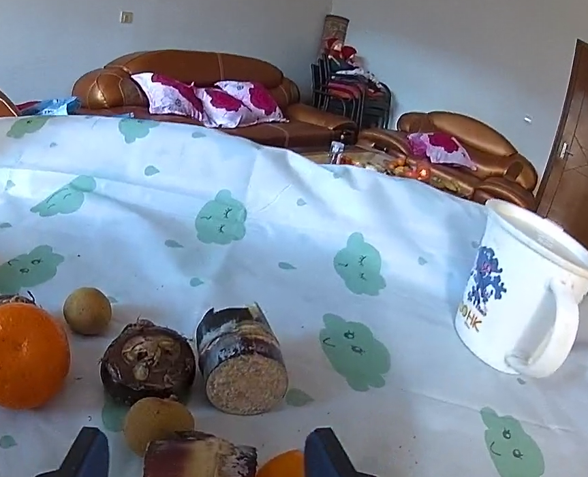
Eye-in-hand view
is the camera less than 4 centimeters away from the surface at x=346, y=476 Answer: nope
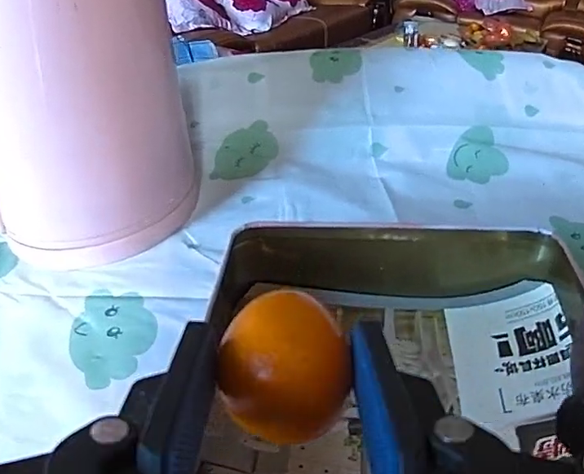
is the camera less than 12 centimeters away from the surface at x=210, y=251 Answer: nope
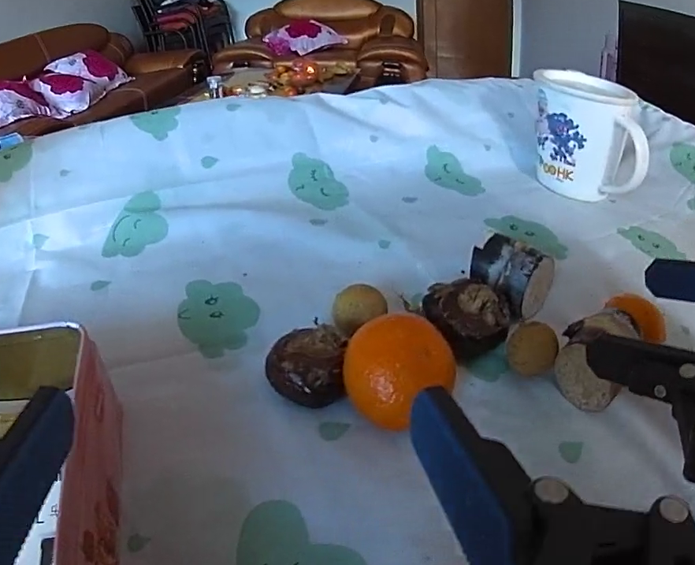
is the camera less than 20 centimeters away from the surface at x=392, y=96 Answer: nope
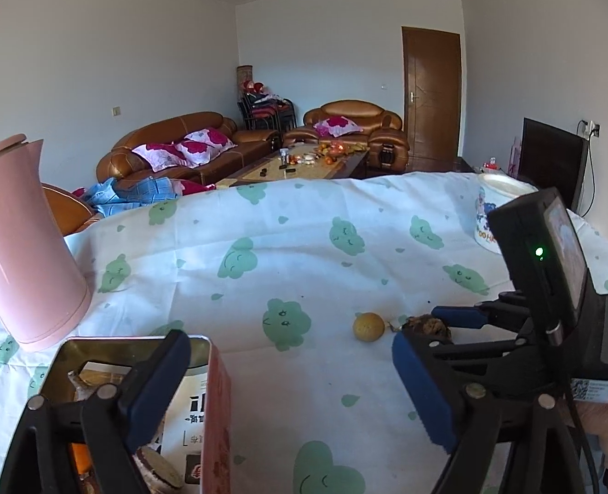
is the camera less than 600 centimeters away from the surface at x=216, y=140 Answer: yep
